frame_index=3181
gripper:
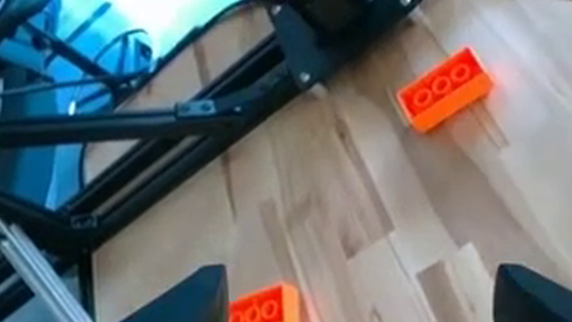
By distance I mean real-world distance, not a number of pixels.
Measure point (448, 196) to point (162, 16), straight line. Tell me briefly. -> Straight-line distance, point (448, 196) to point (162, 16): 217 centimetres.
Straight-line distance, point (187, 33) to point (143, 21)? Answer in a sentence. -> Going straight from point (187, 33) to point (143, 21) covers 189 centimetres.
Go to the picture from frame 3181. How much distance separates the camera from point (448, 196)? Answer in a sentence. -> The distance from the camera to point (448, 196) is 43 centimetres.
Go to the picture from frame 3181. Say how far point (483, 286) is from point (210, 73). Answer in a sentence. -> The estimated distance from point (210, 73) to point (483, 286) is 40 centimetres.
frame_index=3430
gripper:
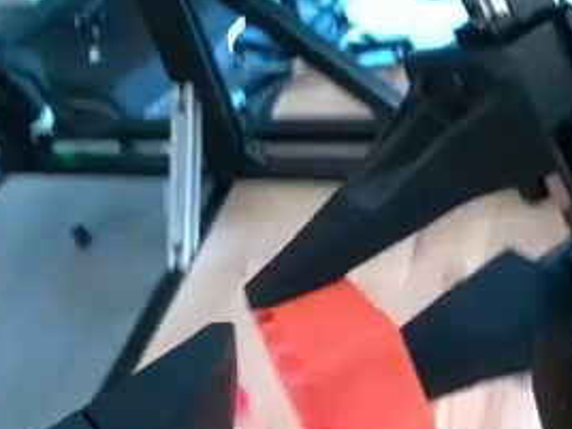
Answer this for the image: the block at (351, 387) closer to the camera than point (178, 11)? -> yes
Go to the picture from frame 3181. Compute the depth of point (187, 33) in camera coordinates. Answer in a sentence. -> In camera coordinates, point (187, 33) has a depth of 74 centimetres.
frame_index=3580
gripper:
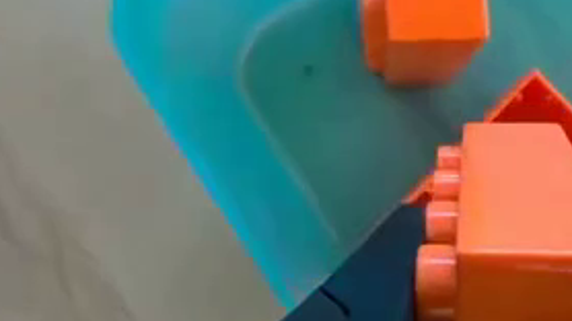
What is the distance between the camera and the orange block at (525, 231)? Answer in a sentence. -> In this image, the depth of the orange block at (525, 231) is roughly 7 centimetres.
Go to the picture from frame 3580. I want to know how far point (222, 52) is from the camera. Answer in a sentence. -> The distance between the lens and point (222, 52) is 18 centimetres.
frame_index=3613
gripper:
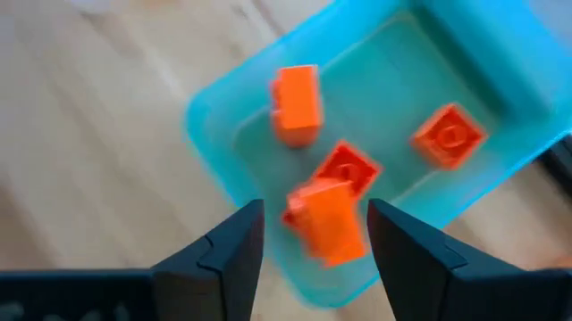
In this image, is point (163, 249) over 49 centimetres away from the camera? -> no
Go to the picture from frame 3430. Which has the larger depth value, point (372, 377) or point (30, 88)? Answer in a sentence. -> Out of point (372, 377) and point (30, 88), the one further from the camera is point (30, 88).
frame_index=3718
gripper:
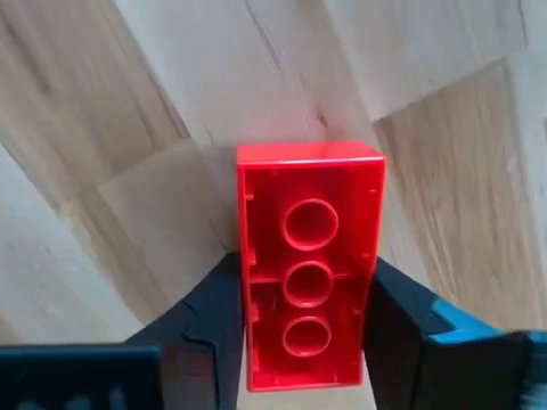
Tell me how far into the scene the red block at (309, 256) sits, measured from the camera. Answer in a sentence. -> From the viewpoint of this photo, the red block at (309, 256) is 9 centimetres away.
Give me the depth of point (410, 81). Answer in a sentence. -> From where the picture was taken, point (410, 81) is about 10 centimetres away.
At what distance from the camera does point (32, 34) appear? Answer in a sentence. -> The distance between the camera and point (32, 34) comes out to 8 centimetres.
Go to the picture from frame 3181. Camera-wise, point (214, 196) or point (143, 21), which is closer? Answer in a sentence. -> Looking at point (214, 196) and point (143, 21), what sits nearer the lens is point (214, 196).
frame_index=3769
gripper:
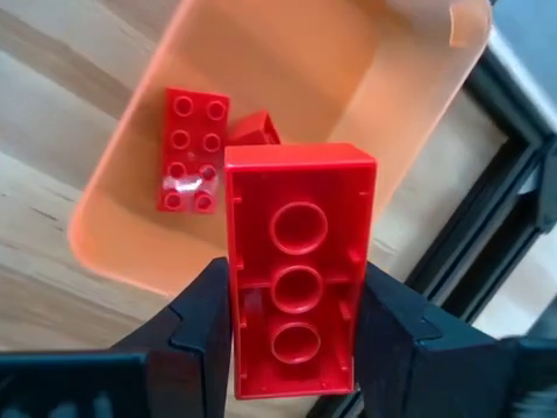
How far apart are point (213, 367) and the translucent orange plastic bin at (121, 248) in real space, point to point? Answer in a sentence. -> The distance from point (213, 367) to the translucent orange plastic bin at (121, 248) is 13 centimetres.
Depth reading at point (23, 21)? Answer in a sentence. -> In this image, the depth of point (23, 21) is roughly 16 centimetres.
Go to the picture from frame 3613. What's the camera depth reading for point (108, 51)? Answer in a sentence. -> Looking through the camera, point (108, 51) is about 22 centimetres away.
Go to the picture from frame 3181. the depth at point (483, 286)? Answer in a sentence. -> The distance from the camera to point (483, 286) is 39 centimetres.
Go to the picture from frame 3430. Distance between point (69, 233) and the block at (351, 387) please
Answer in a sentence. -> The Euclidean distance from point (69, 233) to the block at (351, 387) measures 203 centimetres.
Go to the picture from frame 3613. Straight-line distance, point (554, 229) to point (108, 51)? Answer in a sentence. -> The segment joining point (554, 229) and point (108, 51) has a length of 35 centimetres.
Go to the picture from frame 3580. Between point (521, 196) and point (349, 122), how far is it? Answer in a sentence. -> Point (521, 196) lies at a distance from point (349, 122) of about 11 centimetres.
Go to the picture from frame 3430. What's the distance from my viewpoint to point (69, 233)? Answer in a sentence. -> The estimated depth of point (69, 233) from the camera is 206 centimetres.
